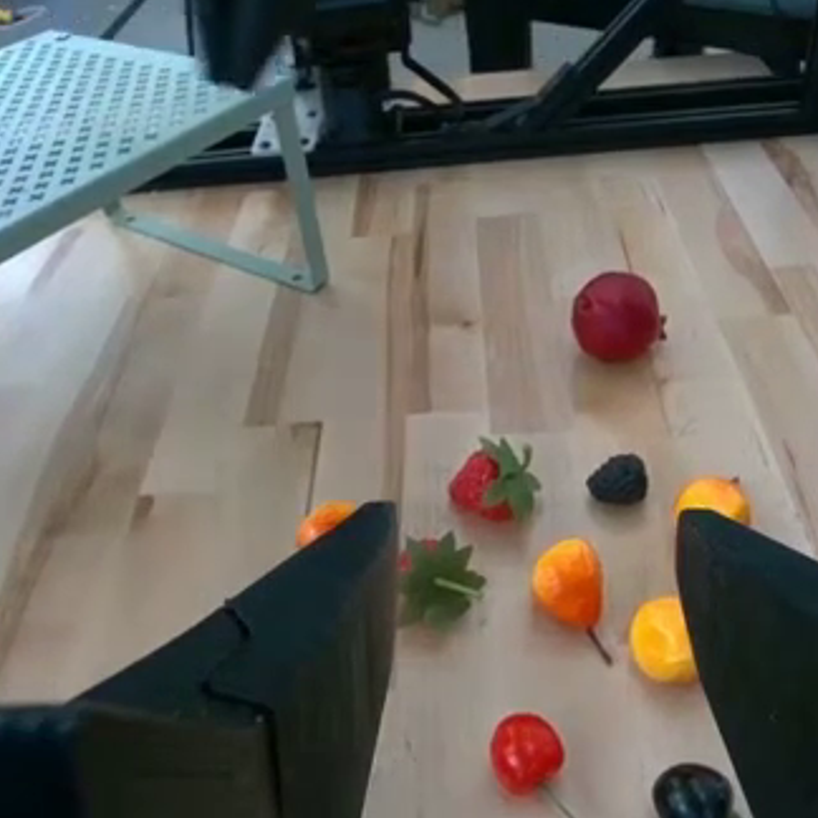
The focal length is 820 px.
Prompt: If the red fruit at (617, 321) were moved across to the opposite side of the gripper, which way would it go in the image, left or right?
Response: left

Prompt: Would moving the gripper left in the camera's view bring it closer to the dark berry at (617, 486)?
Response: no

Prompt: Scanning upward from the bottom edge of the image, which of the red fruit at (617, 321) or the dark berry do you hit first?
Response: the dark berry

Prompt: A scanner reads this picture one horizontal line at a time, beginning with the top line. Which of the red fruit at (617, 321) or the dark berry does it reach first?
Response: the red fruit

Prompt: With pixel columns counted from the left edge, is the centre column minus the dark berry's column negative or positive?
Response: negative

